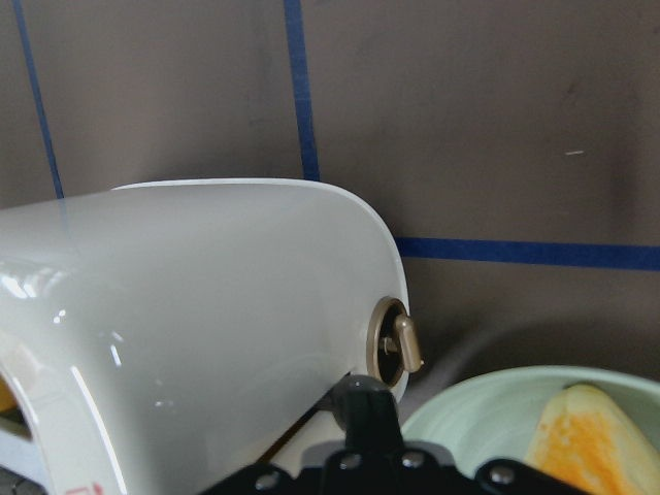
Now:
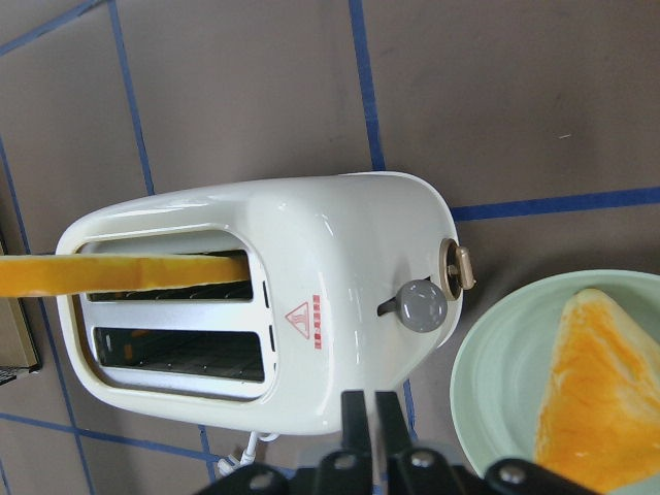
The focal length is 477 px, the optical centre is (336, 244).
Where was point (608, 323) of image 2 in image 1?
[607, 453]
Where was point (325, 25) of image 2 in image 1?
out of view
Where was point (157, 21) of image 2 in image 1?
out of view
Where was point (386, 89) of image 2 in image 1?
[321, 56]
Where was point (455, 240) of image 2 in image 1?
[400, 295]
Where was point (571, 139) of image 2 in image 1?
[585, 158]
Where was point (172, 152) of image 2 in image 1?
[73, 120]
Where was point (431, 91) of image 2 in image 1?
[383, 64]
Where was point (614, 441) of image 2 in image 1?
out of view
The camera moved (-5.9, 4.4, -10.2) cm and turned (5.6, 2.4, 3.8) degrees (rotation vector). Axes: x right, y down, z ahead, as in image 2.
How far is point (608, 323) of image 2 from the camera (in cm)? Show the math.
Match in image 1: (607, 453)
Lens distortion: small
Without the rotation = (607, 453) rotated by (-5.6, -2.4, -3.8) degrees = (608, 487)
Disparity in y = 487 − 323 = 164 px
Pixels from centre = 487 − 244 = 243 px
Depth = (focal length × move down − pixels from centre × move ahead) ÷ disparity = (477 × 4.4 − 243 × (-10.2)) ÷ 164 = (2098.8 − (-2478.6)) ÷ 164 = 4577.4 ÷ 164 = 27.9 cm
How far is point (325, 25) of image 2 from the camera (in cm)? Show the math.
Match in image 1: out of view, so can't triangulate
Depth ≈ 35.6 cm
